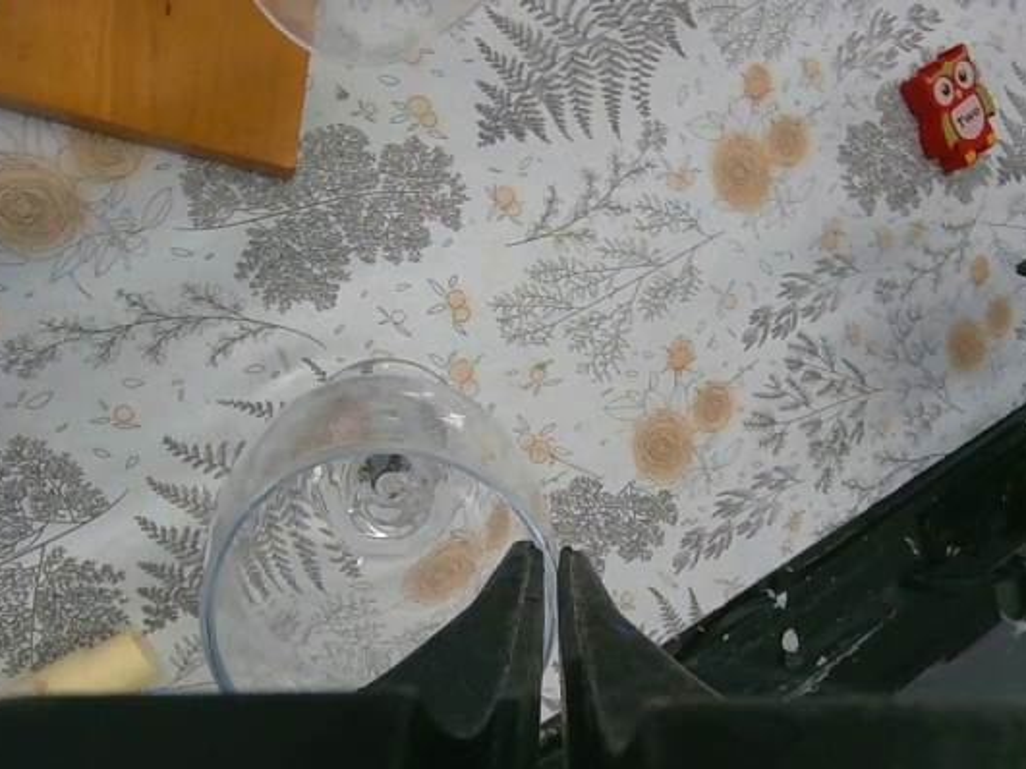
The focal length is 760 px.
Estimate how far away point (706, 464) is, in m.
0.457
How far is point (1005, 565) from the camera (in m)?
0.572
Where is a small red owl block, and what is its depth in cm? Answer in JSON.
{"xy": [953, 107], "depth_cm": 49.4}
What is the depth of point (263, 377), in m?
0.355
